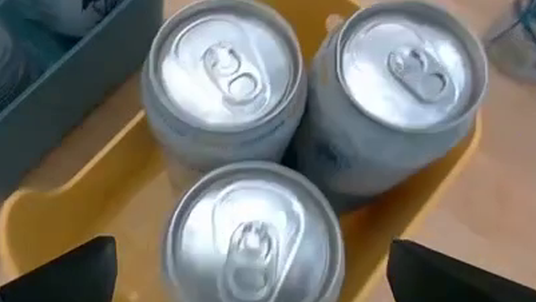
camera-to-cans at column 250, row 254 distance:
14 centimetres
